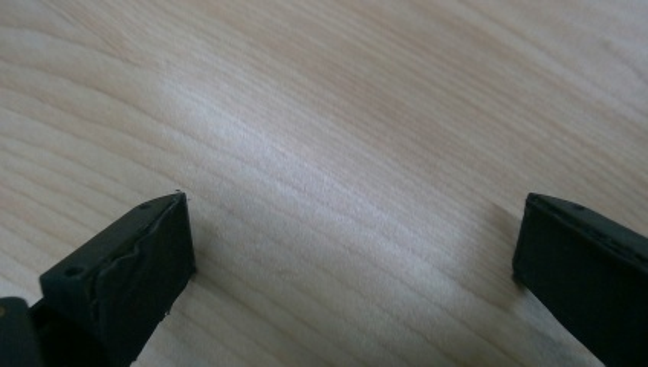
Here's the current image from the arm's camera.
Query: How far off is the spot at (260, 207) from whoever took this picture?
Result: 3.9 inches
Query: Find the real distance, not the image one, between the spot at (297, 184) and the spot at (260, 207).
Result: 0.5 inches
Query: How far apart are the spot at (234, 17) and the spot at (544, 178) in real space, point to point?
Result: 4.6 inches
